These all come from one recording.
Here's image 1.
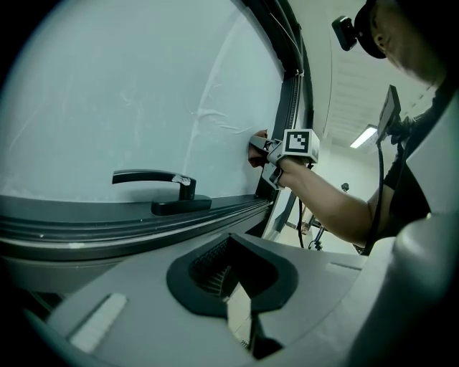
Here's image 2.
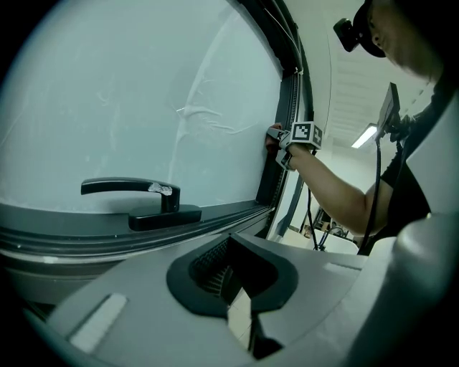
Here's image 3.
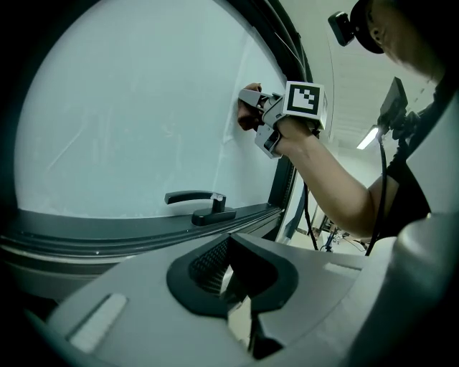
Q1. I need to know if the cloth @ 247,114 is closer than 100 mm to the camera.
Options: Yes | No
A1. No

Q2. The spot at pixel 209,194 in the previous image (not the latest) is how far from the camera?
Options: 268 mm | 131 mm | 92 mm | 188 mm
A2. 268 mm

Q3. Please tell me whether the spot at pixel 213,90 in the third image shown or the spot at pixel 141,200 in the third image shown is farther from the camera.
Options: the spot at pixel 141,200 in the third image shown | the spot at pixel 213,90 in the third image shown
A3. the spot at pixel 213,90 in the third image shown

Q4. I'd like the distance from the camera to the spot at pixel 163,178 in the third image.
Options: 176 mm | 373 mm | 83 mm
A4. 176 mm

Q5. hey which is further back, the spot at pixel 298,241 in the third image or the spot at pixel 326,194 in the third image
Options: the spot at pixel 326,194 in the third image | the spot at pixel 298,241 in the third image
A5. the spot at pixel 298,241 in the third image

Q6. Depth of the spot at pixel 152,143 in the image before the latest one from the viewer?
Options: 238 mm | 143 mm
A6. 143 mm

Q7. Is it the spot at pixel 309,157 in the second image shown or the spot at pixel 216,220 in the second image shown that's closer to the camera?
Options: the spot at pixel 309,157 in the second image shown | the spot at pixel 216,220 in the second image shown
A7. the spot at pixel 216,220 in the second image shown

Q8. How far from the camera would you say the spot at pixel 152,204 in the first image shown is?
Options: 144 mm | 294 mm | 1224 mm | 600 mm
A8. 144 mm

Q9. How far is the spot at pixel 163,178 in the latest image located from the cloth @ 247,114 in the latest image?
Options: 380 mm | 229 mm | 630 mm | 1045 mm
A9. 229 mm

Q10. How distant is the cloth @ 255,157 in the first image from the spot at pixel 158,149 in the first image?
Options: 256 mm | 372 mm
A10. 256 mm

